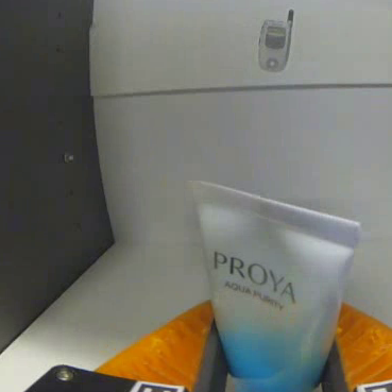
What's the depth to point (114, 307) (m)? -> Point (114, 307) sits about 0.249m away.
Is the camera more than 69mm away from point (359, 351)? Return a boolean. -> true
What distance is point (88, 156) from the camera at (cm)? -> I'd estimate 31.0cm.
